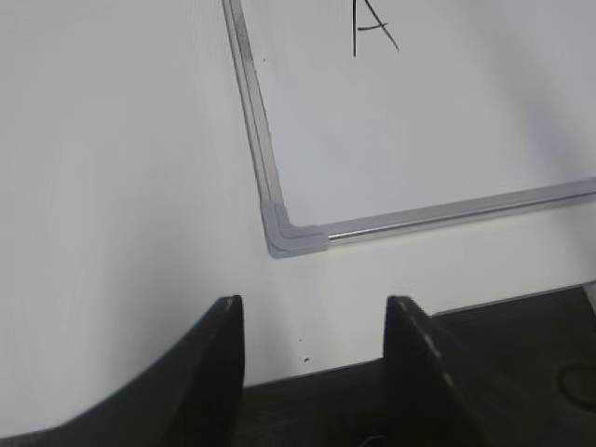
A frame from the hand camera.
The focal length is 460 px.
Prompt: From the camera, how far is pixel (198, 130)?
A. 42.7 cm B. 61.7 cm
Response: A

Prompt: Now find how far pixel (198, 130) is from pixel (492, 14).
A. 33.6 cm B. 12.4 cm C. 20.4 cm D. 7.6 cm
Response: A

Prompt: Order pixel (492, 14) and pixel (264, 212) by distance to the camera: which is closest?
A. pixel (492, 14) B. pixel (264, 212)
Response: B

Prompt: How far back from the lens is pixel (20, 182)?
A. 59.5 cm B. 39.9 cm C. 88.8 cm D. 26.7 cm
Response: B

